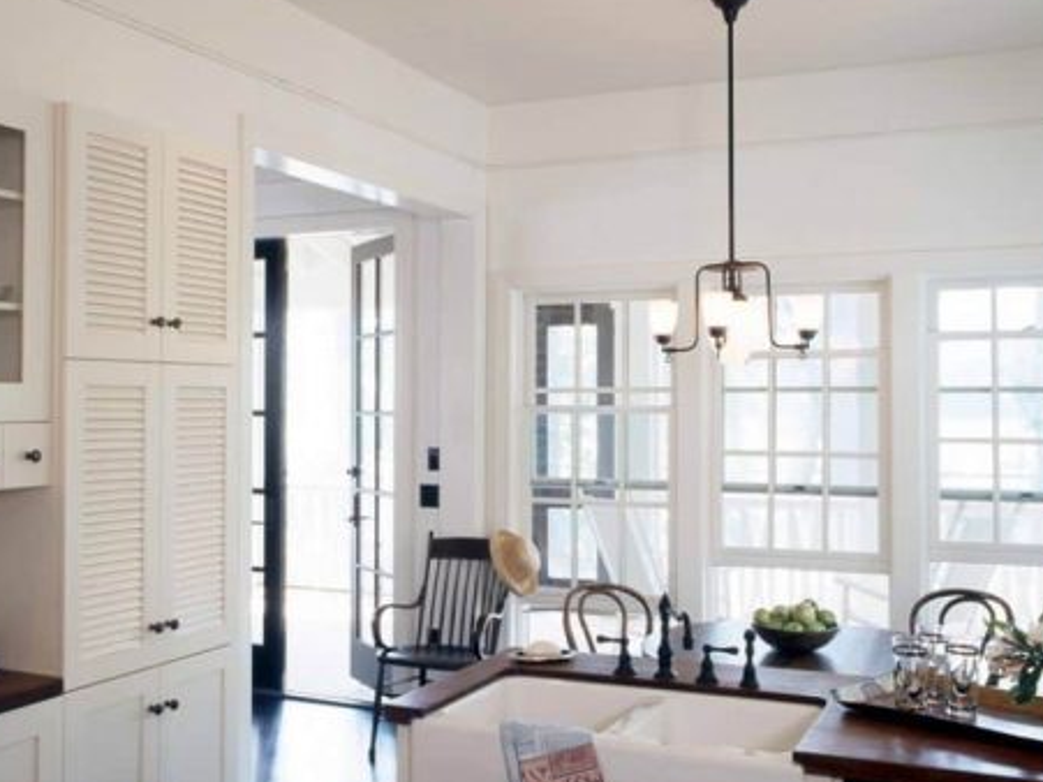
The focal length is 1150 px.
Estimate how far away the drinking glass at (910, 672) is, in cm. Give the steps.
Edges: (913, 635), (911, 709)
Real size ~ 16.9 cm
Apparent size = sqrt((913 - 911)**2 + (709 - 635)**2) = 74 px
Distance = focal length * real size / apparent size = 1150 * 16.9 / 74 = 262.6 cm
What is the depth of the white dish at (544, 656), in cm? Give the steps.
Edges: (514, 656), (573, 656)
Real size ~ 16.1 cm
Apparent size = 573 - 514 = 59 px
Distance = focal length * real size / apparent size = 1150 * 16.1 / 59 = 313.8 cm
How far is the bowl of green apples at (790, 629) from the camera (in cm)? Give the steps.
Edges: (756, 634), (837, 619)
Real size ~ 26.8 cm
Apparent size = sqrt((837 - 756)**2 + (634 - 619)**2) = 82 px
Distance = focal length * real size / apparent size = 1150 * 26.8 / 82 = 375.9 cm
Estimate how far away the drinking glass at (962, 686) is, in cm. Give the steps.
Edges: (964, 643), (964, 719)
Real size ~ 16.9 cm
Apparent size = 719 - 643 = 76 px
Distance = focal length * real size / apparent size = 1150 * 16.9 / 76 = 255.7 cm
